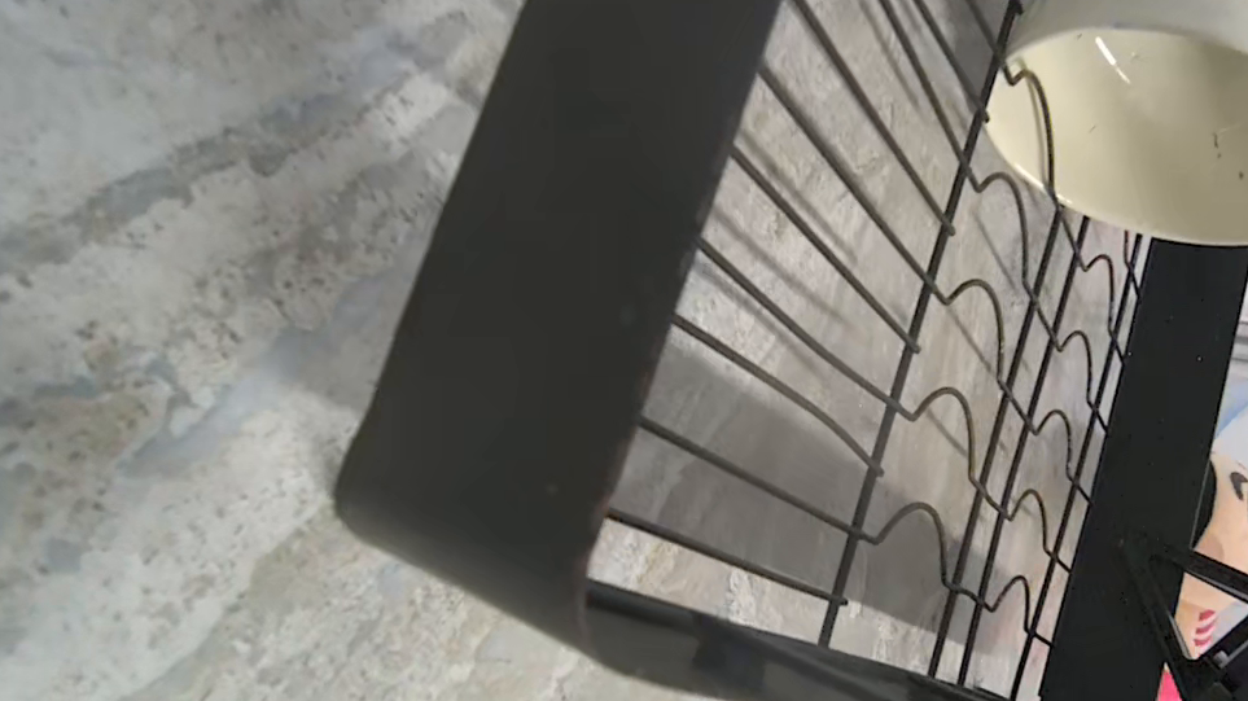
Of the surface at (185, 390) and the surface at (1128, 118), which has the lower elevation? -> surface at (185, 390)
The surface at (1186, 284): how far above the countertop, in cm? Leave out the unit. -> 3.7
